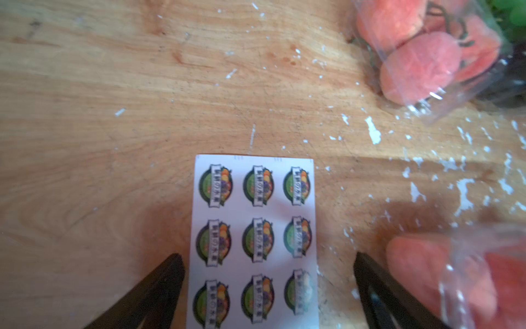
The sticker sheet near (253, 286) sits 2 centimeters from the gripper's fingertips.
